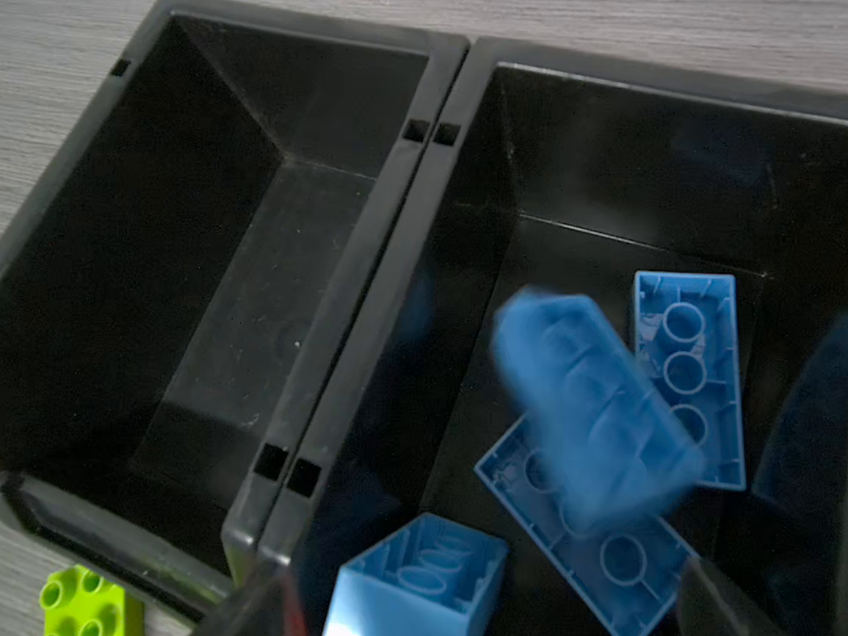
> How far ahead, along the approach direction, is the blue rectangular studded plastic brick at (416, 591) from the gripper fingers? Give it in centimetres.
Roughly 1.1cm
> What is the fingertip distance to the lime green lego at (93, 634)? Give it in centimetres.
Roughly 17.1cm
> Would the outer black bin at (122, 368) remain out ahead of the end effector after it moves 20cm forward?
No
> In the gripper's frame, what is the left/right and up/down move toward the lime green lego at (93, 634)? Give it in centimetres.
13.9cm left, then 8.9cm down
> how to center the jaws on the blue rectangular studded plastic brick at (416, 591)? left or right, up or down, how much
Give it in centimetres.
1.6cm left, then 1.8cm down
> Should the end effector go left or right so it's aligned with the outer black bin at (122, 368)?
Left
